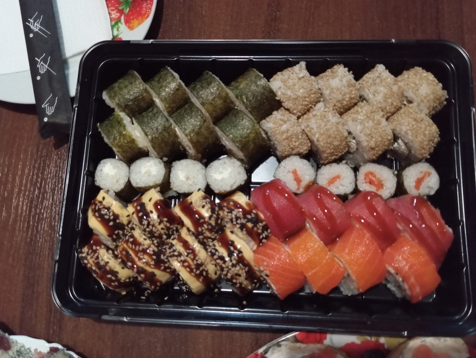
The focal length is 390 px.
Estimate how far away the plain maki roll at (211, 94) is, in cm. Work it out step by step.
Edges: (198, 78), (226, 115)
Actual size ≈ 3.8 cm
Apparent size = sqrt((226 - 198)^2 + (115 - 78)^2) = 46 px
Distance = focal length * actual size / apparent size = 390 * 3.8 / 46 = 32.2 cm
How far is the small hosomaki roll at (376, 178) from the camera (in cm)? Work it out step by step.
Edges: (357, 173), (396, 187)
Actual size ≈ 3.5 cm
Apparent size = sqrt((396 - 357)^2 + (187 - 173)^2) = 41 px
Distance = focal length * actual size / apparent size = 390 * 3.5 / 41 = 33.3 cm
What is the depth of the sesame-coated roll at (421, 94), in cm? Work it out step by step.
Edges: (404, 71), (439, 109)
Actual size ≈ 4.2 cm
Apparent size = sqrt((439 - 404)^2 + (109 - 71)^2) = 52 px
Distance = focal length * actual size / apparent size = 390 * 4.2 / 52 = 31.5 cm
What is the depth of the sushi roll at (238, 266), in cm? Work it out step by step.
Edges: (215, 240), (257, 285)
Actual size ≈ 4.6 cm
Apparent size = sqrt((257 - 215)^2 + (285 - 240)^2) = 62 px
Distance = focal length * actual size / apparent size = 390 * 4.6 / 62 = 28.9 cm
